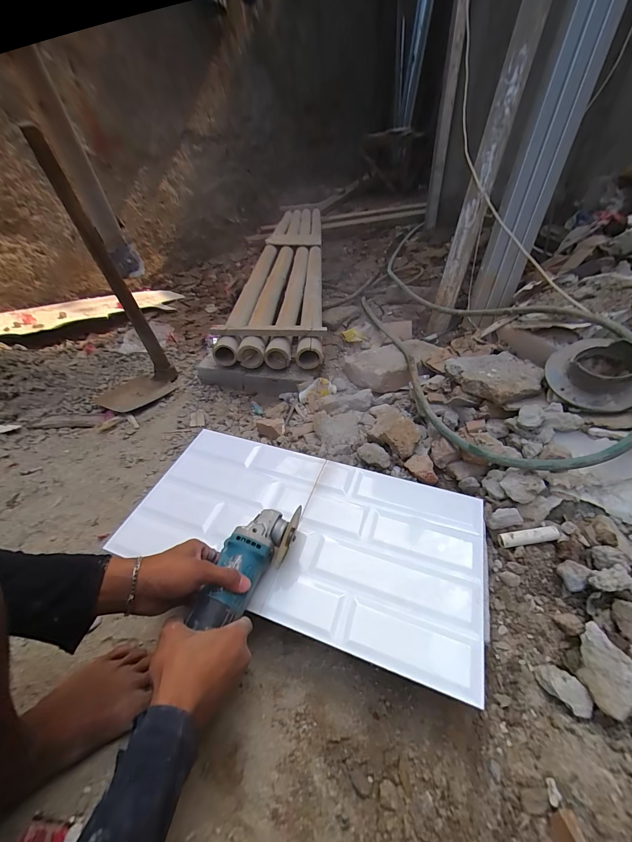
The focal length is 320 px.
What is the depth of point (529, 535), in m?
0.530
